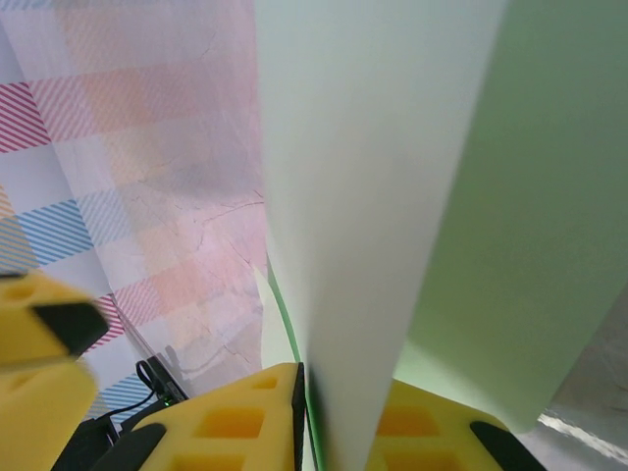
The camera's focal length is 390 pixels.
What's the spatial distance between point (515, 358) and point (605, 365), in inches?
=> I get 0.6 in.
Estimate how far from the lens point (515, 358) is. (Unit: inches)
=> Point (515, 358) sits about 3.1 in away.
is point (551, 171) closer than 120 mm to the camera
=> yes
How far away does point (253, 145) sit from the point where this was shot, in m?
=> I'd say 0.127 m.
